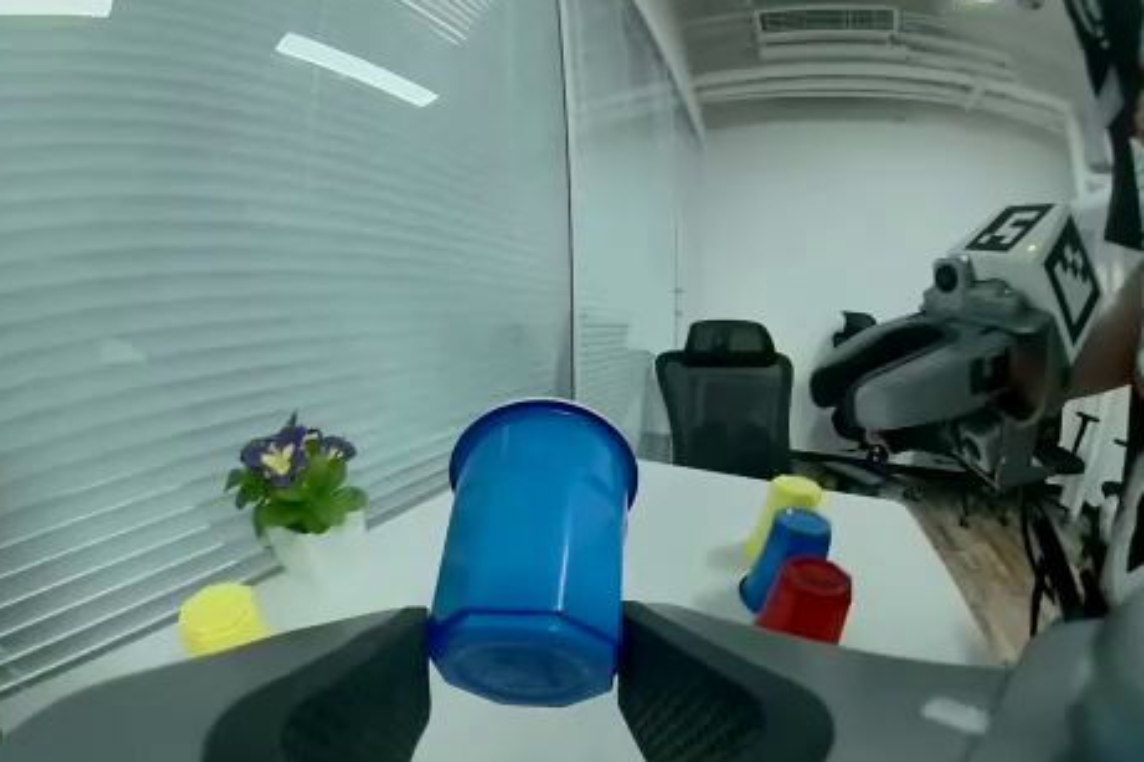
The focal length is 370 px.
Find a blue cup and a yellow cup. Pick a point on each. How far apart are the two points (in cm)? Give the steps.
Blue cup: pixel (524, 619), depth: about 7.5 cm
Yellow cup: pixel (790, 490), depth: about 30.1 cm
Difference in the image plane: about 24.2 cm
Depth difference = 30.1 - 7.5 = 22.6 cm
Total distance = sqrt(difference in the image plane^2 + depth difference^2) = sqrt(24.2^2 + 22.6^2) = 33.1 cm
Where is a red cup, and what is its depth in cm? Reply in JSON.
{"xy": [812, 591], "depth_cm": 17.2}
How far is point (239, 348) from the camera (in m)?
0.287
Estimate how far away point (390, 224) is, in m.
0.404
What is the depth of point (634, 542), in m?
0.370
